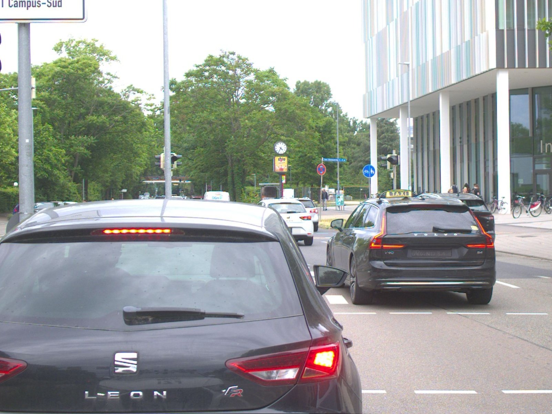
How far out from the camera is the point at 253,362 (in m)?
4.15

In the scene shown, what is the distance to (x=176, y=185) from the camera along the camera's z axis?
41.8 metres

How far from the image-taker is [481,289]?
1442 cm

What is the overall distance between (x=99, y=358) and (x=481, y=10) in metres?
68.4

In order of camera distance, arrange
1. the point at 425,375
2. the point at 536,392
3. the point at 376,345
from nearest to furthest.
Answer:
the point at 536,392 → the point at 425,375 → the point at 376,345

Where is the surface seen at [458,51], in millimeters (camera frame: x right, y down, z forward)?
(11720, -9879, 75950)

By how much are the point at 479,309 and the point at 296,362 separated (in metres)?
11.6

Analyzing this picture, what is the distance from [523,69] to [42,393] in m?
65.4

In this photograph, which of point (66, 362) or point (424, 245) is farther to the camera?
point (424, 245)

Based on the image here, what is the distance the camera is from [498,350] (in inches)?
447

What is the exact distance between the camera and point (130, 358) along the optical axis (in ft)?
13.0

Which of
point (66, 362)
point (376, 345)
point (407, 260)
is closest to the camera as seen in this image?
point (66, 362)

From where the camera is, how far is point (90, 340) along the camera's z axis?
4117 mm

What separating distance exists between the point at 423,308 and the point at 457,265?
4.45 feet

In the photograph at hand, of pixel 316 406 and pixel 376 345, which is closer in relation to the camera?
pixel 316 406

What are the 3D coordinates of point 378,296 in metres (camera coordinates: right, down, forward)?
(1.31, 1.13, 15.13)

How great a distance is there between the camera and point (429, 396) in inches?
345

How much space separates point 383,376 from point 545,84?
231 ft

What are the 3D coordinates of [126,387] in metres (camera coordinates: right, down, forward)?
(-0.51, 0.61, 4.03)

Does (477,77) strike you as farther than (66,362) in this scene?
Yes

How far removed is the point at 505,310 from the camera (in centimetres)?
1544

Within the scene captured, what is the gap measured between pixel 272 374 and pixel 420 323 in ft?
31.8

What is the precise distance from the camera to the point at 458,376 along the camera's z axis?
32.1 ft
